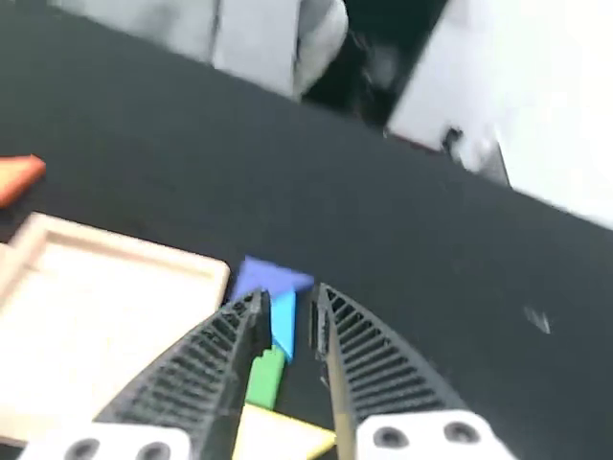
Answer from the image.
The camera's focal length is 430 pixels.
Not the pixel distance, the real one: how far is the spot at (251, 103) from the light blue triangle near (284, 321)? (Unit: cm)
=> 23.8
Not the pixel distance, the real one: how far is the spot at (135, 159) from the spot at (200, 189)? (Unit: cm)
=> 5.4
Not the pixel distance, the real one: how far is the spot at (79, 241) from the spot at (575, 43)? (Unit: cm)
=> 141.7
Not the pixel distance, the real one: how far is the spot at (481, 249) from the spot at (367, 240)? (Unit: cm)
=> 10.6
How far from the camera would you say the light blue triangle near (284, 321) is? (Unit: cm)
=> 26.3
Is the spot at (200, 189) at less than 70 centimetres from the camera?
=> Yes.
